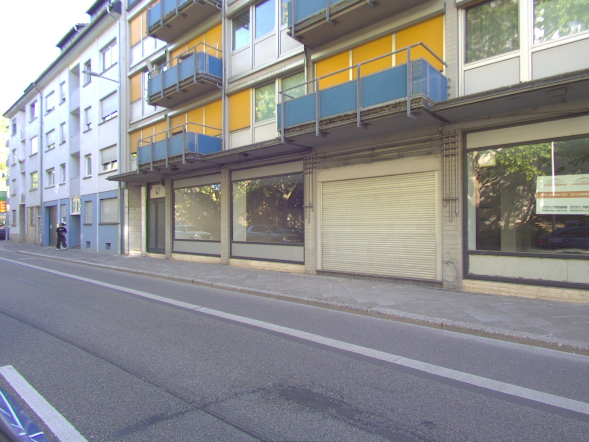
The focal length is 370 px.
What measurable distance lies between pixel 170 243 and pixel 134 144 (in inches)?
230

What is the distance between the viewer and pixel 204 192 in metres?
16.9

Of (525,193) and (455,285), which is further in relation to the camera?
(525,193)

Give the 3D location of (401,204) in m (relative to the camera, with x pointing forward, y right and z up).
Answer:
(8.80, 2.56, 0.38)

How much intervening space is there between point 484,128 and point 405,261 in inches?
129

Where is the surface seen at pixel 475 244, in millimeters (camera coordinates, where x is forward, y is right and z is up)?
(8123, 4031, -500)

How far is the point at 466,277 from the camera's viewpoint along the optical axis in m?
7.75

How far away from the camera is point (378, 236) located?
9152 millimetres

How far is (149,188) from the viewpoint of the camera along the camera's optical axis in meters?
17.2

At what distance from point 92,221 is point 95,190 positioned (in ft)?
5.92

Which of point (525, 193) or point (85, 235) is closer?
point (525, 193)

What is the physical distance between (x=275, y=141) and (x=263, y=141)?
1.88 metres

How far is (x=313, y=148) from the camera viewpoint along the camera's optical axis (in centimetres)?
1043

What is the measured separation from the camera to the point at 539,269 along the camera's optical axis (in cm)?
690

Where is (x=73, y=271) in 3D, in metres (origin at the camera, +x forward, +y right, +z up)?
(13.81, -8.24, -1.84)

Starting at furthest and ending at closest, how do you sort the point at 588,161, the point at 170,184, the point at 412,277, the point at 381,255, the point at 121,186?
1. the point at 121,186
2. the point at 170,184
3. the point at 588,161
4. the point at 381,255
5. the point at 412,277

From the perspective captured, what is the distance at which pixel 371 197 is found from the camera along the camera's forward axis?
30.6ft

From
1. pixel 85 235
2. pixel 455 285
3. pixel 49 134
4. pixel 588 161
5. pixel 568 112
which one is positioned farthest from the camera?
pixel 49 134

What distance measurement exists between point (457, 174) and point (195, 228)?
1200cm

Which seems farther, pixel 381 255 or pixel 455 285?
pixel 381 255

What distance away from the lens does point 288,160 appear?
36.7 ft

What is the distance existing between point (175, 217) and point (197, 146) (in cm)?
459

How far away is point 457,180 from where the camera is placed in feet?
25.6
